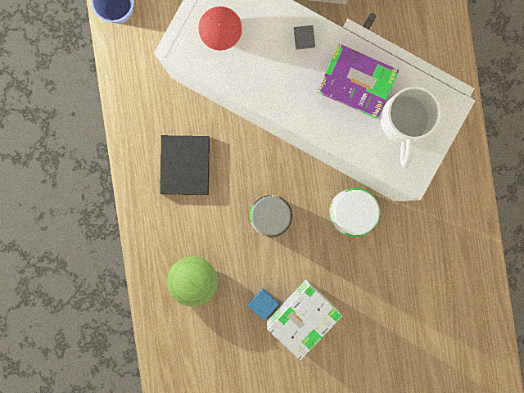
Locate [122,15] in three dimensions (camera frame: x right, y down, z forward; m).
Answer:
(-0.224, -0.291, 2.044)

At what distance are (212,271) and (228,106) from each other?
258 millimetres

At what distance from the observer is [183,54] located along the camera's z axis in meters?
1.774

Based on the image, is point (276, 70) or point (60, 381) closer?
point (276, 70)

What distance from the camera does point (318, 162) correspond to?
204.5 cm

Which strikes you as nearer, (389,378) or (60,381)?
(389,378)

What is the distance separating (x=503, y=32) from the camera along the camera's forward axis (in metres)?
2.735

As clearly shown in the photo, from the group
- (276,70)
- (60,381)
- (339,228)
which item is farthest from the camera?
(60,381)

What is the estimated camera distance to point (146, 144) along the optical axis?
2.045 metres

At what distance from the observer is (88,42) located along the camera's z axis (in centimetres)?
273.4

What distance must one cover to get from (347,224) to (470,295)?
25.3cm

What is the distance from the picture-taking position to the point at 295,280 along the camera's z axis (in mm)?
2042

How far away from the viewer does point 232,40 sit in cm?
173.0

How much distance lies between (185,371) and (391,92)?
1.925 ft

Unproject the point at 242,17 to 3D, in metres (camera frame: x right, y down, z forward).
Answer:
(-0.027, -0.250, 1.774)

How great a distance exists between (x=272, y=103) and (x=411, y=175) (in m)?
0.218

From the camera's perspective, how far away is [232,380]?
80.33 inches
